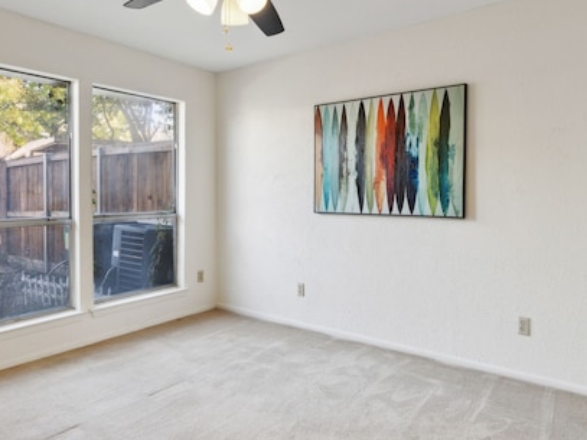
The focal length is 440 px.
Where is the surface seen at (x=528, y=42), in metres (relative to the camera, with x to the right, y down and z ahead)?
(1.48, -1.12, 2.80)

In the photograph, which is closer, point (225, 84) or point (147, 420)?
point (147, 420)

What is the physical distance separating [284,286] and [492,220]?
1.89 meters

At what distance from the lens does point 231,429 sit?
2.32m

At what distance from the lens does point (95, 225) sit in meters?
3.63

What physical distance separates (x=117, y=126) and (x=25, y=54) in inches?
35.2

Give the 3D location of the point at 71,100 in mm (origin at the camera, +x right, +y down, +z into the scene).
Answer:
(-1743, -940, 3399)

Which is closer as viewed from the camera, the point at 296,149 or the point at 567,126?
the point at 567,126

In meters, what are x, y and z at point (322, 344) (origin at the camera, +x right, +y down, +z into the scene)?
(0.22, 0.98, 3.58)

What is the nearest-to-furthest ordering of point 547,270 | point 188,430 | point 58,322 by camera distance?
point 188,430
point 547,270
point 58,322

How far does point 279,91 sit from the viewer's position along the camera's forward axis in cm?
403

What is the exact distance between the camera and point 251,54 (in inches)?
152

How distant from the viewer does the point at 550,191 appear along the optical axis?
9.14 feet

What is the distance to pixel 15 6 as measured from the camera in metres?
2.85

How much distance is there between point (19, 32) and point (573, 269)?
3.94 metres

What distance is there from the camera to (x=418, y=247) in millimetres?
3320

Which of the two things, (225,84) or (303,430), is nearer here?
(303,430)

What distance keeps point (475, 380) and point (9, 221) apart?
3.33 meters

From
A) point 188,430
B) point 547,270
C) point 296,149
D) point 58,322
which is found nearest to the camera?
point 188,430

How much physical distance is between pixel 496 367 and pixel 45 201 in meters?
3.43

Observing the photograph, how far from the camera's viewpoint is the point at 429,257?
3.28m

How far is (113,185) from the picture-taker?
374 cm

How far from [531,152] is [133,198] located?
3.15 meters
